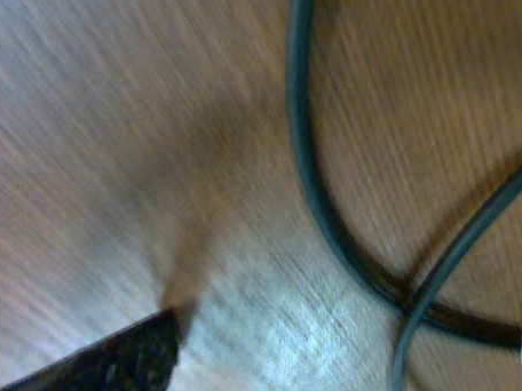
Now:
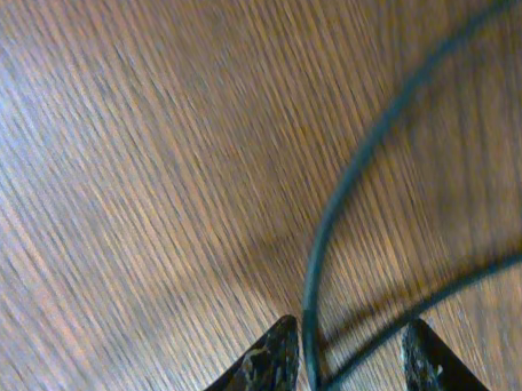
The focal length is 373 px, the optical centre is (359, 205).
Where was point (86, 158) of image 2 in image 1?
out of view
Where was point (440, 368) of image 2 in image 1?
on the gripper
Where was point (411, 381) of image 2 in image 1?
on the gripper
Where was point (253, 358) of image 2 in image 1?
on the gripper
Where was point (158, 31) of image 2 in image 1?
out of view
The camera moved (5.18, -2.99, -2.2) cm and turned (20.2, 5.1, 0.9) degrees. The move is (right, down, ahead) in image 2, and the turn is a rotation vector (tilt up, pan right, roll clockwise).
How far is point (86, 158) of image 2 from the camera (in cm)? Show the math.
Match in image 1: out of view, so can't triangulate
Estimated depth ≈ 9.1 cm
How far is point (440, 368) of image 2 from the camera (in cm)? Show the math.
Match in image 1: it moves with the camera, so can't triangulate
Estimated depth ≈ 6.7 cm
